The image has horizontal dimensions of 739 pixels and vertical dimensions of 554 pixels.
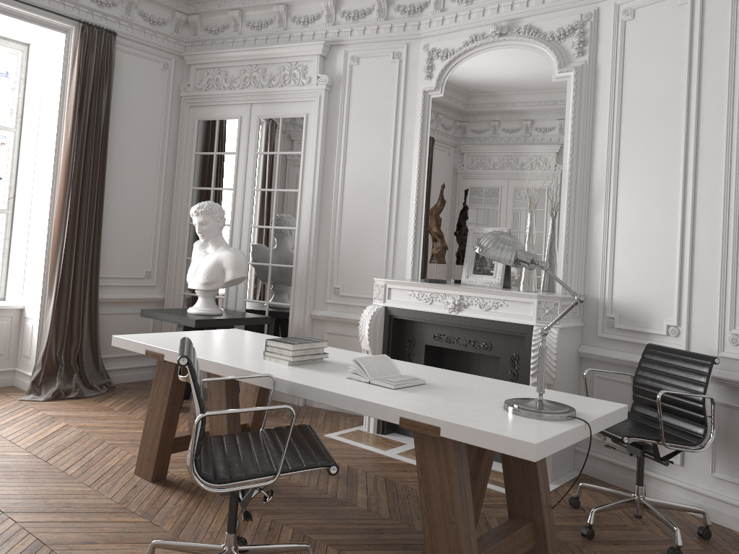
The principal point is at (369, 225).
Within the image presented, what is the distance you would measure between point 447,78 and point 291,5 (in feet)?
5.67

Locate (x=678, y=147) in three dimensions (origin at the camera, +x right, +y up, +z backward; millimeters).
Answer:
(1839, 463, -3794)

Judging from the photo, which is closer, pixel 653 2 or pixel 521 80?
pixel 653 2

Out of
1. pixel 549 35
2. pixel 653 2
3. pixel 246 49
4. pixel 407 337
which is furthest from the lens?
pixel 246 49

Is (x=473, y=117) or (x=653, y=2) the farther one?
(x=473, y=117)

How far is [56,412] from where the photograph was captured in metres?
4.72

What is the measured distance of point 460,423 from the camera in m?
2.21

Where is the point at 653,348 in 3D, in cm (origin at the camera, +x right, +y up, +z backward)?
(158, -68, -355)

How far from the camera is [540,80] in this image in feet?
14.8

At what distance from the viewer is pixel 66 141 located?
530 cm

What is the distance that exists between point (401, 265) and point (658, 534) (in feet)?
8.63

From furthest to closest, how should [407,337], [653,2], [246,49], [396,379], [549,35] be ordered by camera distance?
[246,49], [407,337], [549,35], [653,2], [396,379]

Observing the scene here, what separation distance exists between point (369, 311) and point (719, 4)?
117 inches

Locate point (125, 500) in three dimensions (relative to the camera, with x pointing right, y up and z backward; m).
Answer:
(-1.23, -1.38, -3.20)

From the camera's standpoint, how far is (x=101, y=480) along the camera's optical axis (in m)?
3.44

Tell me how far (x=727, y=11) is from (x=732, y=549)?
2.85m

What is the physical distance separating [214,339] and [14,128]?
334 centimetres

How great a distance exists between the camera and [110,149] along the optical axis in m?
5.72

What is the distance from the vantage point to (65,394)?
16.8 ft

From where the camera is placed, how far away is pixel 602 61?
4280mm

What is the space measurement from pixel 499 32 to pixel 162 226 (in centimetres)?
357

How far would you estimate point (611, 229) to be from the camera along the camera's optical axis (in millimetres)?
4105

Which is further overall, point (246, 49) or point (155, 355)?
point (246, 49)
